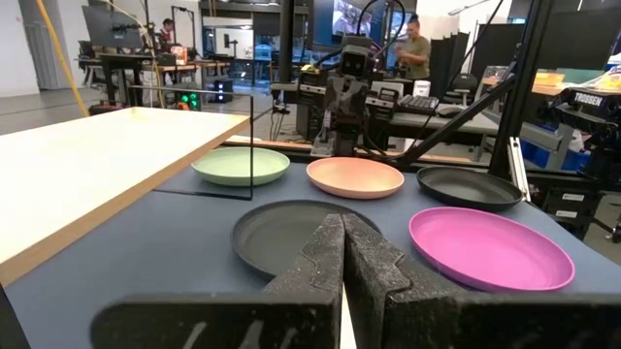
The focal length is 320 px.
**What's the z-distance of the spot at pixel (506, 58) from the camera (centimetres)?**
Looks like 331.7 centimetres.

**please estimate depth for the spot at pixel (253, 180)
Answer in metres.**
That's 0.571 metres.

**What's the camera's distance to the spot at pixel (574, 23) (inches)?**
I'd say 102.3 inches.

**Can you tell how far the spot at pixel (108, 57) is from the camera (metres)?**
The spot at pixel (108, 57) sits about 3.327 metres away.

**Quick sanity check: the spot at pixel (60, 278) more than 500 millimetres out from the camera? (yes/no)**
No

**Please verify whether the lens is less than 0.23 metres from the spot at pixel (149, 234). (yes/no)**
No

